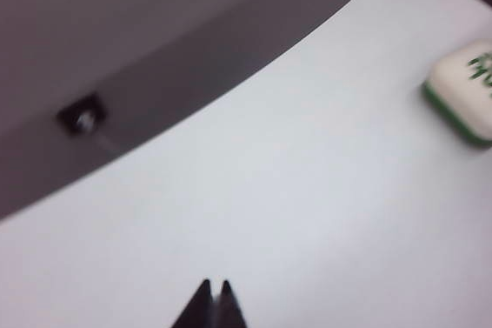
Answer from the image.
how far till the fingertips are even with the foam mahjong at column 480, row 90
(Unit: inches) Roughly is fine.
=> About 13 in, forward only.
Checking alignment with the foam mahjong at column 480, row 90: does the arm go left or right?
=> Right.
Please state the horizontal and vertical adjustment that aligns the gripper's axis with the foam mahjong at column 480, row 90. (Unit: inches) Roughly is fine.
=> Move the gripper 10 in right and 3 in down.
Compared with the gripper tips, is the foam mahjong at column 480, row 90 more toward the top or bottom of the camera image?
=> The foam mahjong at column 480, row 90 is closer to the top edge than the gripper tips.
